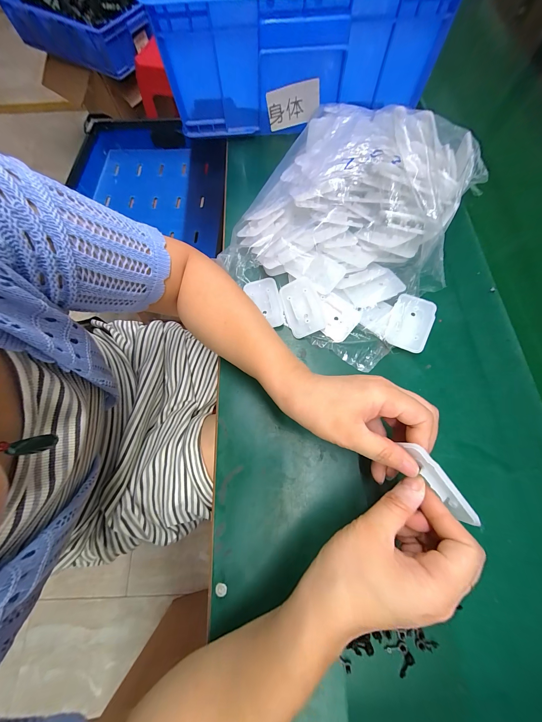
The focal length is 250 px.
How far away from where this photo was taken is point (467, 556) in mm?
148

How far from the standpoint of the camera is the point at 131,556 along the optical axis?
868 mm

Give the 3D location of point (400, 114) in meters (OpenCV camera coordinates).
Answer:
(0.172, -0.327, 0.329)

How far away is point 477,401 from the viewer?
270 millimetres

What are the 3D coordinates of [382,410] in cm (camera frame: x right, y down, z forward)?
(8.1, 3.6, 18.1)

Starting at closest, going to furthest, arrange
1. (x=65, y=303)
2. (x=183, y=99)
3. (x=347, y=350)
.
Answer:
(x=65, y=303) < (x=347, y=350) < (x=183, y=99)

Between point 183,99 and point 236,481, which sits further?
point 183,99

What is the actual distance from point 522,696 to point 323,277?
1.316 ft

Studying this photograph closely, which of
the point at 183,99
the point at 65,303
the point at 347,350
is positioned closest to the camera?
the point at 65,303

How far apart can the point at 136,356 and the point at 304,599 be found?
380mm

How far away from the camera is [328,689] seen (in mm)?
200

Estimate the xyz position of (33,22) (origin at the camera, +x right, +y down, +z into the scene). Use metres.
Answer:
(-1.074, -1.532, 1.121)

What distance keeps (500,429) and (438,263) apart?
0.624 feet

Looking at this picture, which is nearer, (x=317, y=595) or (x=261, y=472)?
(x=317, y=595)

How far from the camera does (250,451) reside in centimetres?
25.7

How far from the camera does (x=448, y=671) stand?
0.197 meters

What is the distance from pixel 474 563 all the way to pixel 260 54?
57.5 centimetres

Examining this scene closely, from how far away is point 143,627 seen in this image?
787 mm

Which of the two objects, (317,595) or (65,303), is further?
(65,303)

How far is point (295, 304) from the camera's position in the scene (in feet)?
0.986

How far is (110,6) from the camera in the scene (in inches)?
41.54

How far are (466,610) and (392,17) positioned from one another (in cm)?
66.1

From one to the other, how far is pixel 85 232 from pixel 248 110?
0.386m
